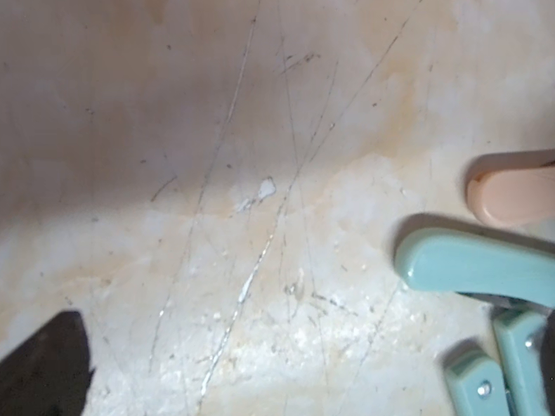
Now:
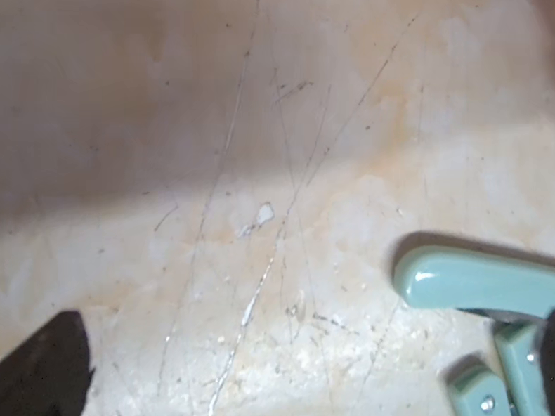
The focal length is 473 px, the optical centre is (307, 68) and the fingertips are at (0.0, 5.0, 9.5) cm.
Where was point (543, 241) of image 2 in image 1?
[545, 227]
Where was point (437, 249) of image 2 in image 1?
[439, 232]
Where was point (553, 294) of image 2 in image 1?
[553, 280]
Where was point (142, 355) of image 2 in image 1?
[135, 330]
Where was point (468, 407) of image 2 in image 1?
[464, 392]
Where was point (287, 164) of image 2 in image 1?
[291, 138]
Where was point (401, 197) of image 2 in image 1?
[405, 177]
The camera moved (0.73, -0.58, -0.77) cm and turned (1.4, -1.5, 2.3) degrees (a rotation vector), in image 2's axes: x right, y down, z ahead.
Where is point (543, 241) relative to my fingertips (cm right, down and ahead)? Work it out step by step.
Same point in image 1: (545, 227)
Lens distortion: small
With the camera's turn undone = (545, 227) rotated by (-1.4, 1.5, -2.3) degrees = (569, 232)
Shift in x = 569 − 543 = 26 px
Pixels from centre = 569 − 307 = 262 px
Depth = (focal length × move right − pixels from centre × move ahead) ÷ shift = (473 × 0.73 − 262 × (-0.77)) ÷ 26 = (345.29 − (-201.74)) ÷ 26 = 547.03 ÷ 26 = 21.0 cm
Right of the camera ≈ 10.5 cm
Down from the camera ≈ 7.2 cm
From the fingertips = (right, down, depth) − fingertips = (10.5, 7.2, 21.0) − (0.0, 5.0, 9.5) = (10.5, 2.2, 11.5) cm
Is that point where the fingertips would close? no
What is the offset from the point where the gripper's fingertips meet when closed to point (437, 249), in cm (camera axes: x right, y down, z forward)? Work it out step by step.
Same point in image 1: (439, 232)
Lens distortion: small
With the camera's turn undone = (439, 232) rotated by (-1.4, 1.5, -2.3) degrees = (461, 241)
Shift in x = 461 − 437 = 24 px
Pixels from centre = 461 − 307 = 154 px
Depth = (focal length × move right − pixels from centre × move ahead) ÷ shift = (473 × 0.73 − 154 × (-0.77)) ÷ 24 = (345.29 − (-118.58)) ÷ 24 = 463.87 ÷ 24 = 19.3 cm
Right of the camera ≈ 5.3 cm
Down from the camera ≈ 6.9 cm
From the fingertips = (right, down, depth) − fingertips = (5.3, 6.9, 19.3) − (0.0, 5.0, 9.5) = (5.3, 1.9, 9.8) cm
Is that point where the fingertips would close? no
